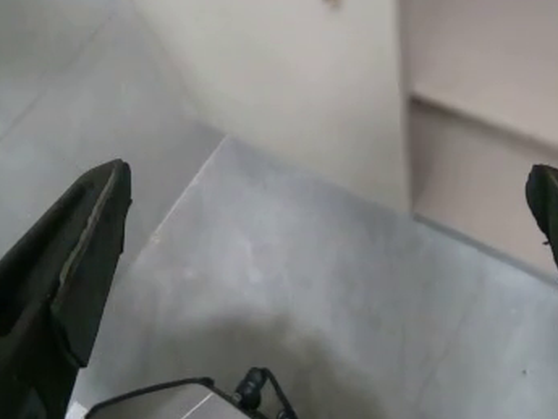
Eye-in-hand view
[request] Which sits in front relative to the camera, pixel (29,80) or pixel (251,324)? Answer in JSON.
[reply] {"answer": "pixel (29,80)"}
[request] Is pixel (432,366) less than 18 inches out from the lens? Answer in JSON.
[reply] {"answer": false}
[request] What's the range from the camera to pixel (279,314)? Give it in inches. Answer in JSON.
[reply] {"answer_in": 35.6}
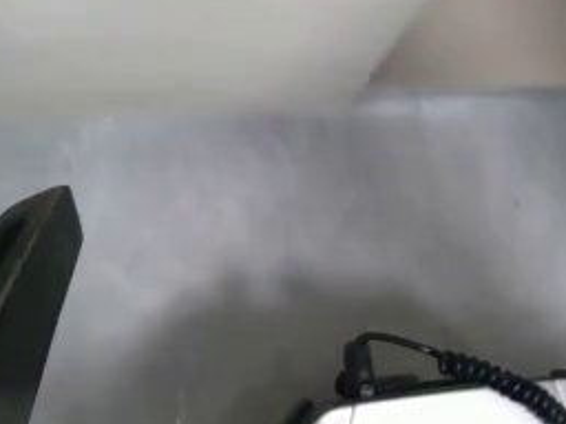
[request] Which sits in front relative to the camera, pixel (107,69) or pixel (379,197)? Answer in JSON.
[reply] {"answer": "pixel (107,69)"}
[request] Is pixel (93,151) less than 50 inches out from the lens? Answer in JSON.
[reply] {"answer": true}
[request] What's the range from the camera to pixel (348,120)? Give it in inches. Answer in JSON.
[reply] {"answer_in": 34.0}
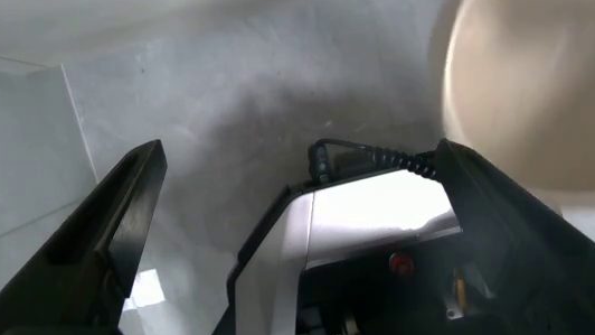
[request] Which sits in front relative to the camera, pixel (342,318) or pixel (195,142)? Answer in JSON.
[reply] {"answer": "pixel (342,318)"}
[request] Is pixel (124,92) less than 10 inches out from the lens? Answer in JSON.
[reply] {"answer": false}
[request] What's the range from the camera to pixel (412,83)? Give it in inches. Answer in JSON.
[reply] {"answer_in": 26.3}
